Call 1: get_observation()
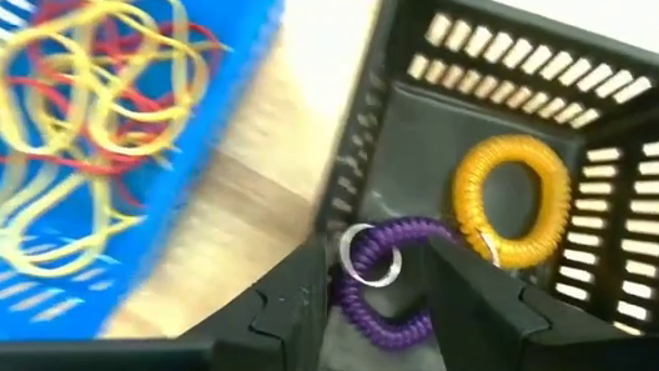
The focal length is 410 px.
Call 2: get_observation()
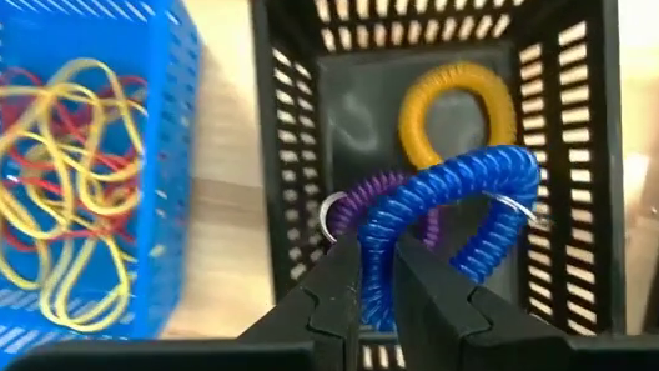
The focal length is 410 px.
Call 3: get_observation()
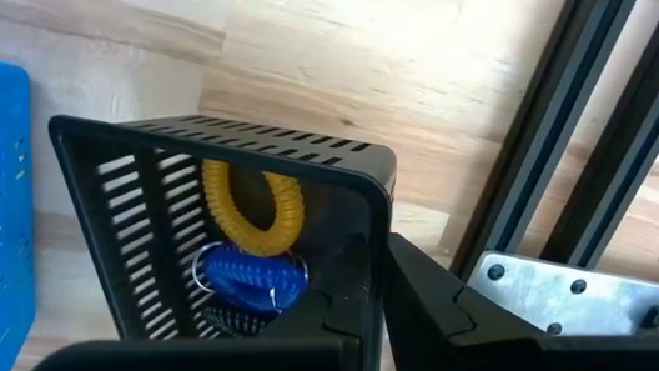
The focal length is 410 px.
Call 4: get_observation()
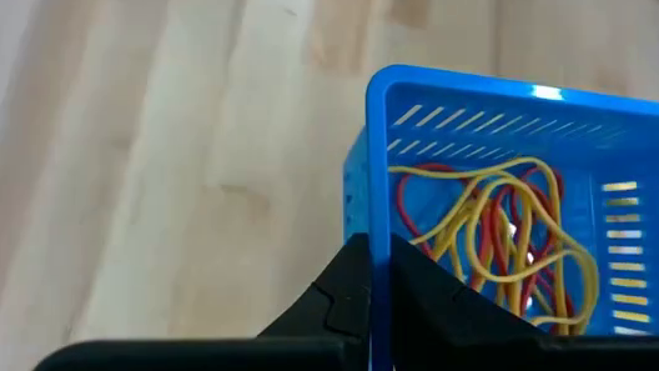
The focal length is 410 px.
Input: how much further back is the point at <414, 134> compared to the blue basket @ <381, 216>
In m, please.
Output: by 0.052 meters
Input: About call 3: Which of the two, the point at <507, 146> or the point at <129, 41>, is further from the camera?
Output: The point at <507, 146> is the more distant one.
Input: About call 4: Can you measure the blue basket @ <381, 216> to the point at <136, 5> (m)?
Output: Just about 0.265 meters.
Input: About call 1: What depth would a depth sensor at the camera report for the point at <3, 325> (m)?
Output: Around 0.110 meters.
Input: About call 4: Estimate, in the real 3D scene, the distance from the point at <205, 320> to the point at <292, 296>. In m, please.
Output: 0.052 meters
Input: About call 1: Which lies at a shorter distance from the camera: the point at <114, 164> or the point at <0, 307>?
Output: The nearer one is the point at <0, 307>.
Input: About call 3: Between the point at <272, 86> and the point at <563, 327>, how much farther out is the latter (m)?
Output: 0.042 meters behind.
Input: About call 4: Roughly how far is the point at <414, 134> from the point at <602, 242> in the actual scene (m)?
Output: Somewhere around 0.117 meters.
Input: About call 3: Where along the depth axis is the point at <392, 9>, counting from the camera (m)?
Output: Close to 0.182 meters.
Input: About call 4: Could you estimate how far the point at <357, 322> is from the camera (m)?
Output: The point at <357, 322> sits about 0.063 meters away.
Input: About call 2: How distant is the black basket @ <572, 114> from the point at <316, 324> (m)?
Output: Roughly 0.123 meters.
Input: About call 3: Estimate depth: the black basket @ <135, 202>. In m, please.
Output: Roughly 0.153 meters.
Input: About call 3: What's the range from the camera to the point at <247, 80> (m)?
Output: It's about 0.186 meters away.
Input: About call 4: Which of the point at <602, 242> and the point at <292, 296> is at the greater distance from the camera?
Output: Probably the point at <292, 296>.
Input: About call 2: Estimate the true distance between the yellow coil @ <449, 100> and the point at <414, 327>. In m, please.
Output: 0.117 meters
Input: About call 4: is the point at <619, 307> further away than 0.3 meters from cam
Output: no
